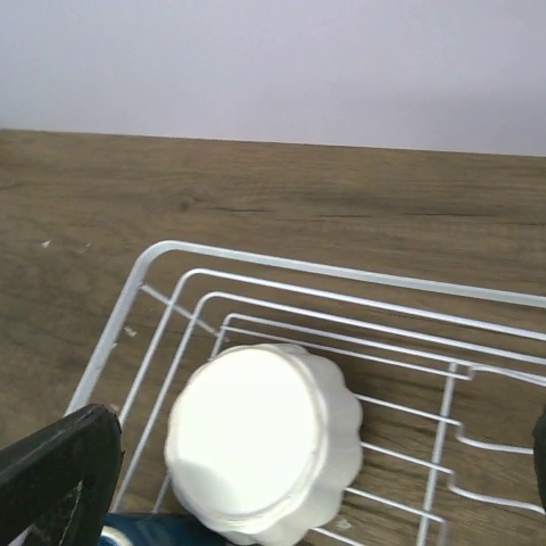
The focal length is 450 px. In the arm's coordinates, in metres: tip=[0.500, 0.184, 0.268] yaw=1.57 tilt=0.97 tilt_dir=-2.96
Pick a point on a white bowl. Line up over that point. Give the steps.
White bowl: at (265, 449)
Where the gripper would land: (416, 492)
Offset right in the picture ~ -0.087 m
Offset up in the picture ~ 0.022 m
Picture right, in the arm's axes = (cos(yaw), sin(yaw)) = (cos(1.57), sin(1.57)) = (0.001, 1.000)
Picture up, in the arm's axes = (-sin(yaw), cos(yaw)) = (-1.000, 0.001)
Move = offset right * picture right + offset up * picture up = -0.087 * (0.001, 1.000) + 0.022 * (-1.000, 0.001) = (-0.022, -0.087) m
New position = tip + move = (0.500, 0.184) + (-0.022, -0.087) = (0.478, 0.097) m
Length of the move = sqrt((-0.022)**2 + (-0.087)**2) = 0.090 m
Lined up before moving (within 0.02 m)? 0.090 >= 0.02, so no
